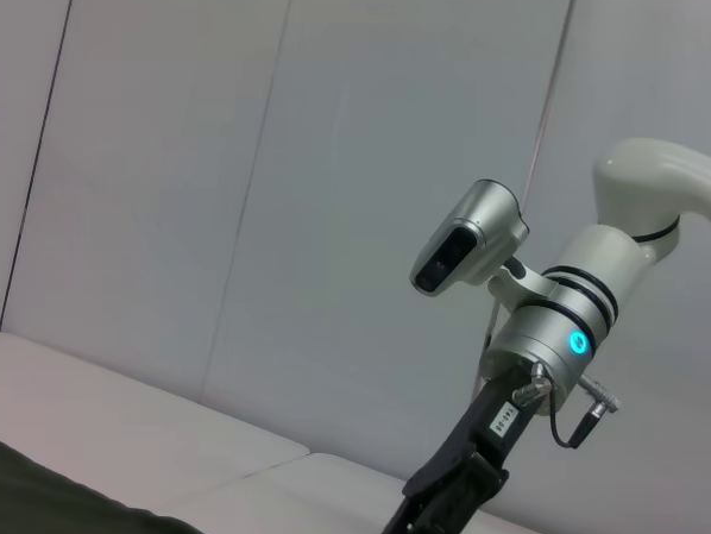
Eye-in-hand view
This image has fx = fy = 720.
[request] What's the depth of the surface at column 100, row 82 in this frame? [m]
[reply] 1.038 metres
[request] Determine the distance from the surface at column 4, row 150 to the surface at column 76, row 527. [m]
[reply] 0.684 metres
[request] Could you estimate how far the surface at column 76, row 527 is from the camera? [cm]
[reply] 53.5 centimetres
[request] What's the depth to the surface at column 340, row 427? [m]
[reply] 0.873 metres
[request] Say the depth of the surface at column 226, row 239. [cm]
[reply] 94.7 centimetres
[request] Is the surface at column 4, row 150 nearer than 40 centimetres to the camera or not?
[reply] No
